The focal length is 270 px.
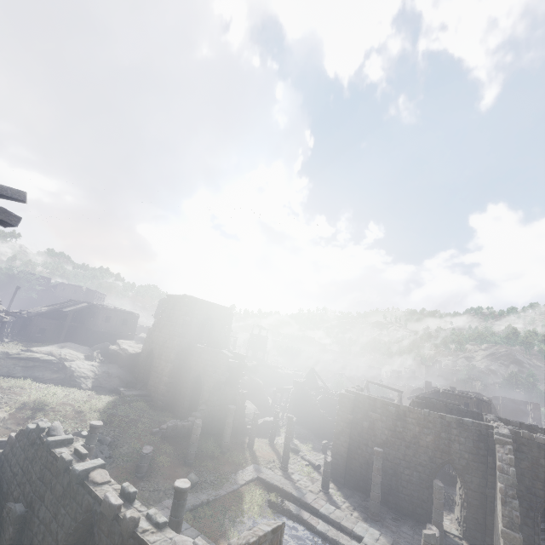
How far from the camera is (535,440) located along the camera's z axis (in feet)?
54.3

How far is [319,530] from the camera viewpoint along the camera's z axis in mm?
15500

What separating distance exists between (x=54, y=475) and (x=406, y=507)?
70.6 ft

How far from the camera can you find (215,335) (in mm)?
29828

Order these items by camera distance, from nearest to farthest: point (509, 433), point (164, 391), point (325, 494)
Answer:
1. point (509, 433)
2. point (325, 494)
3. point (164, 391)

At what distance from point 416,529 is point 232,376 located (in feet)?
56.2

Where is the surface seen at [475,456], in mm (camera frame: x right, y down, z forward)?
(13264, 11985, 17797)

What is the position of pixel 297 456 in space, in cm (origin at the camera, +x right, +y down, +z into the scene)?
(230, 1688, 2495)

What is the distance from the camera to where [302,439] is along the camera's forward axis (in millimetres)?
30141

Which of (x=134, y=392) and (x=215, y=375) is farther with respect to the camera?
(x=134, y=392)

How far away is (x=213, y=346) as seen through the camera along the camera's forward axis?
95.9ft

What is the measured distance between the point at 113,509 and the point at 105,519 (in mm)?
523

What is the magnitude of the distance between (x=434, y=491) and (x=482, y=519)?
3969 mm

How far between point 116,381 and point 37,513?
19.8 meters

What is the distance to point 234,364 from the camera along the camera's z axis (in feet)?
80.3

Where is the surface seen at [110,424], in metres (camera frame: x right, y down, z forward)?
(-11.33, 10.62, 19.03)

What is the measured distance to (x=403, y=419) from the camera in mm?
20594

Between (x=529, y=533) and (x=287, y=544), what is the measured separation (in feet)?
46.1

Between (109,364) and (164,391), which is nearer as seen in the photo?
(164,391)

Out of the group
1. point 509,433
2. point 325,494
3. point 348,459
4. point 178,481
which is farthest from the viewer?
point 348,459

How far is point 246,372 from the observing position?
136 ft

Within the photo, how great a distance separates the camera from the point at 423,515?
18281 mm

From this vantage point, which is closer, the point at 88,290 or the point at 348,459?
the point at 348,459
